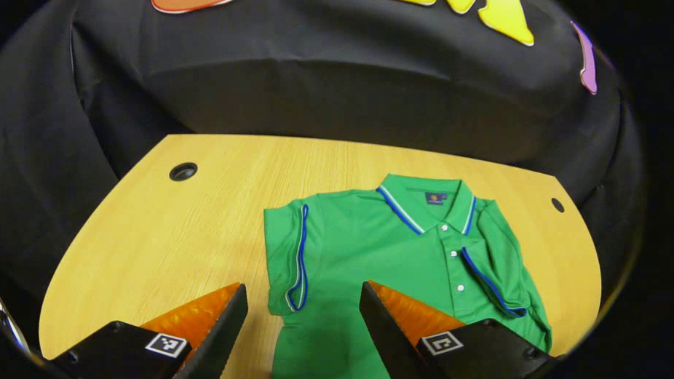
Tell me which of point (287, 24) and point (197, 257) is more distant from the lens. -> point (287, 24)
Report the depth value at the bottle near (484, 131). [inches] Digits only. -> no bottle in view
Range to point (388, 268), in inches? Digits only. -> 9.8
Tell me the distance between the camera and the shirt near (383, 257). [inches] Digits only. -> 10.3
